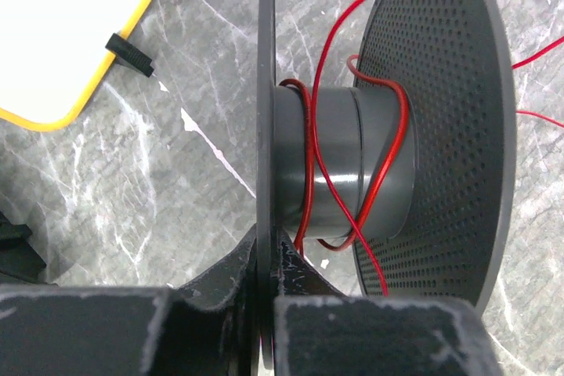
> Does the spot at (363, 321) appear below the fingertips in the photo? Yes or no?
Yes.
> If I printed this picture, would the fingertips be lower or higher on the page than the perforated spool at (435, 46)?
Lower.
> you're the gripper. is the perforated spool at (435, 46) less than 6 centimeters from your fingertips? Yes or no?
No.
